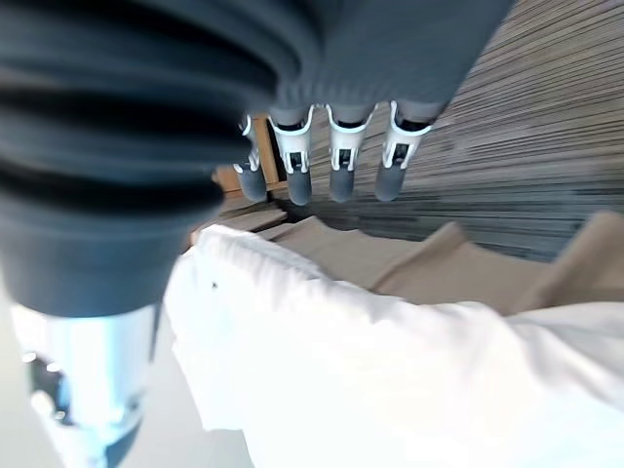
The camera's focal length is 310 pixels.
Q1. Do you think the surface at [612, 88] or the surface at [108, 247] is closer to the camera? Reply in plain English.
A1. The surface at [108, 247].

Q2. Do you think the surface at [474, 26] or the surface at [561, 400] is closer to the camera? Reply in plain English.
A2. The surface at [474, 26].

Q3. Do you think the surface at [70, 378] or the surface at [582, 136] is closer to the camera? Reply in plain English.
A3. The surface at [70, 378].

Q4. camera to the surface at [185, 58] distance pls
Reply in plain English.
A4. Somewhere near 0.046 m.

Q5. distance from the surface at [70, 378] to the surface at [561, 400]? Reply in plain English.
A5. Roughly 0.315 m.

